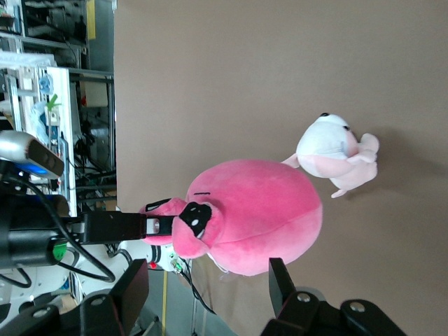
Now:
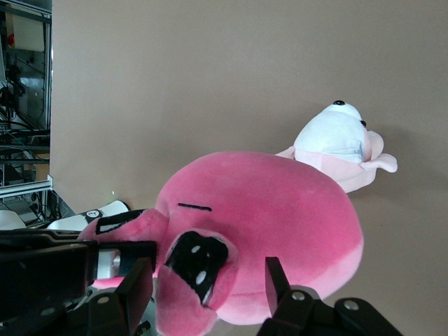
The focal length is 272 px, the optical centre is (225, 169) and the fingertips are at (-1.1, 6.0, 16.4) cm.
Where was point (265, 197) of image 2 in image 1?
[242, 183]
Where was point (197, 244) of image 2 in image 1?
[194, 207]
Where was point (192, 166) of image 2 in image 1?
[205, 172]
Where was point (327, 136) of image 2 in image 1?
[315, 141]
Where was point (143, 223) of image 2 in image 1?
[172, 205]
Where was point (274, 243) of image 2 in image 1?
[245, 209]
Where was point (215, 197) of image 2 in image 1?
[213, 186]
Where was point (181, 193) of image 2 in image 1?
[195, 187]
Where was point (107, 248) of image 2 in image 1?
[151, 217]
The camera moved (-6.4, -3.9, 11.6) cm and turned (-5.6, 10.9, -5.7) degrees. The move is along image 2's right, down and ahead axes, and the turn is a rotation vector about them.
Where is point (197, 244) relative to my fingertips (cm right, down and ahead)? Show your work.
Same point in image 1: (194, 207)
Lens distortion: small
With the camera's turn undone = (194, 207) rotated by (5.6, -10.9, 5.7) degrees = (138, 175)
Shift in y = 175 - 244 = -69 px
Pixels from centre = 175 - 169 = 6 px
Depth = (focal length * move down - pixels from centre * move ahead) / shift = (272 * (-3.9) - 6 * 11.6) / (-69) = (-1060.8 - 69.6) / (-69) = -1130.4 / (-69) = 16.4 cm
Right of the camera = (x - centre x) * depth / focal length = (197 - 225) * 16.4 / 272 = -1.7 cm
Down from the camera = (y - centre y) * depth / focal length = (244 - 169) * 16.4 / 272 = 4.5 cm
Offset = (right, down, depth) - fingertips = (-1.7, 4.5, 16.4) - (-1.1, 6.0, 16.4) = (-0.6, -1.5, 0.0) cm
Between the fingers? maybe
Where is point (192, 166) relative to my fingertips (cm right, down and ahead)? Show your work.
Same point in image 1: (205, 172)
Lens distortion: small
With the camera's turn undone = (205, 172) rotated by (5.6, -10.9, 5.7) degrees = (153, 140)
Shift in x = 153 - 192 = -39 px
Pixels from centre = 153 - 225 = -72 px
Depth = (focal length * move right - pixels from centre * move ahead) / shift = (272 * (-6.4) - (-72) * 11.6) / (-39) = (-1740.8 - (-835.2)) / (-39) = -905.6 / (-39) = 23.2 cm
Right of the camera = (x - centre x) * depth / focal length = (192 - 225) * 23.2 / 272 = -2.8 cm
Down from the camera = (y - centre y) * depth / focal length = (166 - 169) * 23.2 / 272 = -0.3 cm
Offset = (right, down, depth) - fingertips = (-2.8, -0.3, 23.2) - (-1.1, 6.0, 16.4) = (-1.7, -6.3, 6.8) cm
Between the fingers? no
